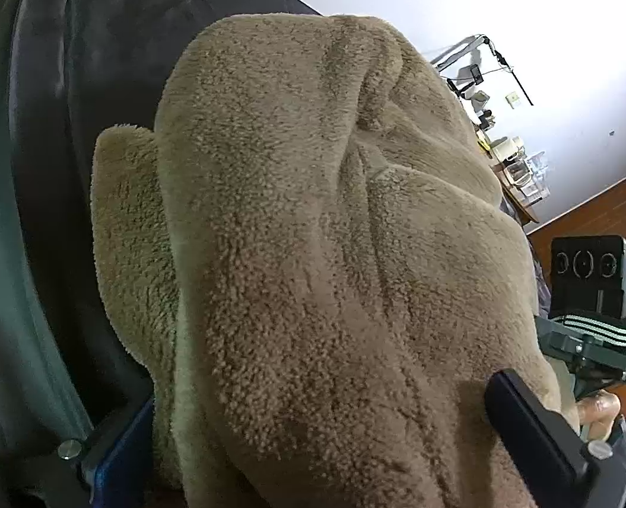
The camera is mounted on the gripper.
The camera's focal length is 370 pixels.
1. Compared with the spot at (152, 12), is the spot at (546, 146) closer to the camera? Answer in JSON.
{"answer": false}
2. Please report the distance between the lens and the spot at (558, 187). In m, please. No need to be exact. Answer in JSON.
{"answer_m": 3.3}
3. Depth estimate for the spot at (143, 118), please. In m, please. No need to be exact. Answer in JSON.
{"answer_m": 0.2}
4. Can you tell if the spot at (542, 66) is more than 3.5 m away from the camera? Answer in JSON.
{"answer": false}
5. How far apart are the spot at (152, 12) and the spot at (546, 146) in real space, point to point, in m? No need to be exact. Answer in JSON.
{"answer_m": 3.3}
6. Distance of the spot at (237, 428) relative to the spot at (543, 133), in m? No need to be exact. Answer in JSON.
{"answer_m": 3.3}
7. What's the depth of the spot at (543, 133) in this frame, in m? No need to be exact. Answer in JSON.
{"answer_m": 2.5}
